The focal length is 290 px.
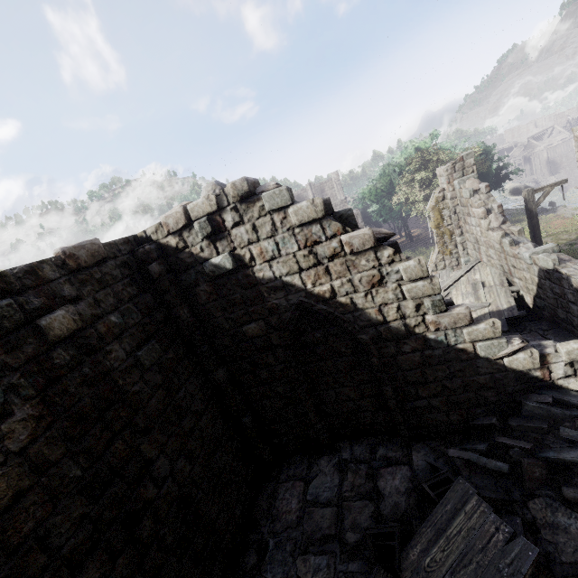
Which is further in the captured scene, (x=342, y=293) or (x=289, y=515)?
(x=289, y=515)

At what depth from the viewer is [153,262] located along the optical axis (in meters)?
6.12

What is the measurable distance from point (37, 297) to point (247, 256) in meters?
3.45

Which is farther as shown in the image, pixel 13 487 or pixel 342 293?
pixel 342 293

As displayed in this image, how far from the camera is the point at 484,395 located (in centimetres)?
626

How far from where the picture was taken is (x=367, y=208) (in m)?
48.3

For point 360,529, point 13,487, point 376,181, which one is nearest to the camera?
point 13,487

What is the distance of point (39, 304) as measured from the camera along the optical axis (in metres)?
3.99

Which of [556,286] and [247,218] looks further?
[556,286]

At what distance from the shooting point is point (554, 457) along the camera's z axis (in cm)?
509

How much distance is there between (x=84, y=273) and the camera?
482cm

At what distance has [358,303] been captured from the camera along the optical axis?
6059 millimetres

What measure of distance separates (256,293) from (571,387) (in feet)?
21.9

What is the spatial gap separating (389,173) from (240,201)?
32.6 m

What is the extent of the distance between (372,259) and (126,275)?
4.86 meters

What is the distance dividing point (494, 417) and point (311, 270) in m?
4.99

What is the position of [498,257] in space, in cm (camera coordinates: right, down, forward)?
(815, -121, 1127)

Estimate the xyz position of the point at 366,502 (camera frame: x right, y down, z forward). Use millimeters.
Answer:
(1628, 4504, 6094)

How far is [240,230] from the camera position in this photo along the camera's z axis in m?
5.99

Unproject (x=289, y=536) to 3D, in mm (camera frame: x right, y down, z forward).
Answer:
(9, 5185, 6066)

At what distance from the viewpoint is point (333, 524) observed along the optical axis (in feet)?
19.6

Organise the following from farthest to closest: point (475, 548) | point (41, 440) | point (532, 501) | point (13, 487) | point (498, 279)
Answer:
point (498, 279) > point (532, 501) > point (475, 548) > point (41, 440) > point (13, 487)

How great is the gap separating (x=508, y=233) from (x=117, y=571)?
13.7 m
